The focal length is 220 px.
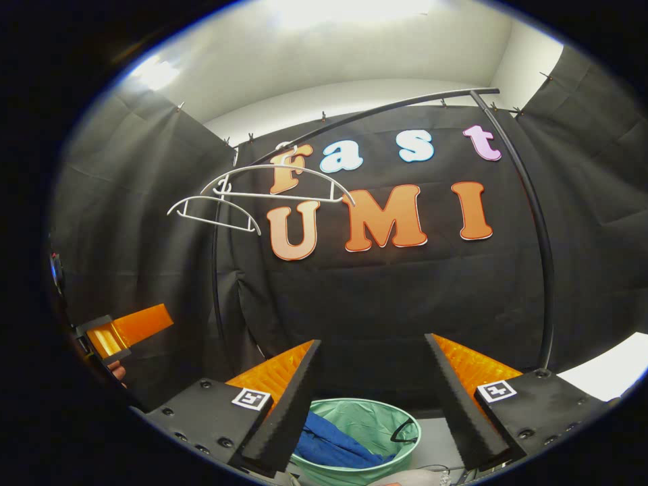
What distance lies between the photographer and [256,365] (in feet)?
3.366

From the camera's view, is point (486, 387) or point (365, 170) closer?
point (486, 387)

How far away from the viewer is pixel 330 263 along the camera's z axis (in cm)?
102.0

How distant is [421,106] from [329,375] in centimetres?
181.2

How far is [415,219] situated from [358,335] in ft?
2.167

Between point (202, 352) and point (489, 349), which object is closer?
point (489, 349)

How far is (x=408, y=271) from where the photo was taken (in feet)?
2.877

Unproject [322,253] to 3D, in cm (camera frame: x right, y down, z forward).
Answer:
(-0.9, 5.7, 104.2)

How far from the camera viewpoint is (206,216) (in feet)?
3.517

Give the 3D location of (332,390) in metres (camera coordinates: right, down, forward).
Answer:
(-0.003, 0.901, 0.926)

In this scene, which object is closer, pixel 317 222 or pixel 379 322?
pixel 379 322

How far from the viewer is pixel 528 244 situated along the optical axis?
2.190ft

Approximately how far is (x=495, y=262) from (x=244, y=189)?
148.0 centimetres

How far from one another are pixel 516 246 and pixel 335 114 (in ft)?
4.590

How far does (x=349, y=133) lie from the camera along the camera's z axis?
1095 millimetres

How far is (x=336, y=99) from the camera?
62.78 inches

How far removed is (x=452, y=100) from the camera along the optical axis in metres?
0.984

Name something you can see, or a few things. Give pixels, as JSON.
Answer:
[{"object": "blue garment", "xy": [333, 445]}, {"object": "black rail", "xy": [370, 115]}, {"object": "round green laundry hamper", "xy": [377, 413]}]
